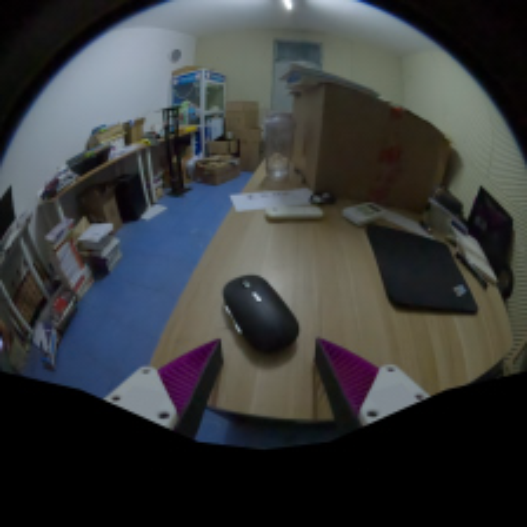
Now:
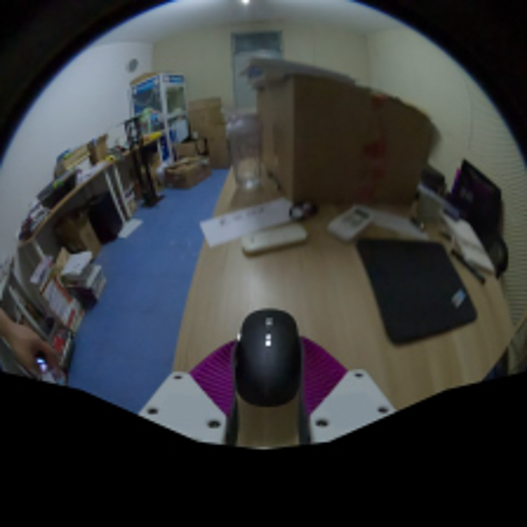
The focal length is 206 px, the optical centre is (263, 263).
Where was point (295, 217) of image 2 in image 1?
[314, 202]
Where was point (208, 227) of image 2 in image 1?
[236, 198]
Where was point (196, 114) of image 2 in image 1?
[232, 114]
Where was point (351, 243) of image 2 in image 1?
[362, 227]
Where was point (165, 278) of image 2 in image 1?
[181, 262]
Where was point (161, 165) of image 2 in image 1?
[192, 159]
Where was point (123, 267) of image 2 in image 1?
[141, 245]
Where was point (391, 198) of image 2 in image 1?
[404, 204]
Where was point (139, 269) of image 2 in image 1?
[157, 250]
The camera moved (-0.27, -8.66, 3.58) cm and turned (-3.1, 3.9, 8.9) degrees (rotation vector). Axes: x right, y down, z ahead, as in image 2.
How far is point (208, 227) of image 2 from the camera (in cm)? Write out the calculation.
In image 1: (236, 198)
Lens distortion: small
Without the rotation = (236, 198) rotated by (3.1, -3.9, -8.9) degrees = (210, 191)
Parallax in y = 191 − 227 = -36 px
Pixels from centre = 191 − 263 = -72 px
Depth = (focal length × move down − pixels from centre × move ahead) ÷ parallax = (206 × (-8.66) − (-72) × 3.58) ÷ (-36) = (-1783.96 − (-257.76)) ÷ (-36) = -1526.2 ÷ (-36) = 42.4 cm
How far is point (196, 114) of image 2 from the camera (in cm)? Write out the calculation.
In image 1: (232, 114)
Lens distortion: too large to triangulate
Estimated depth ≈ 232.6 cm
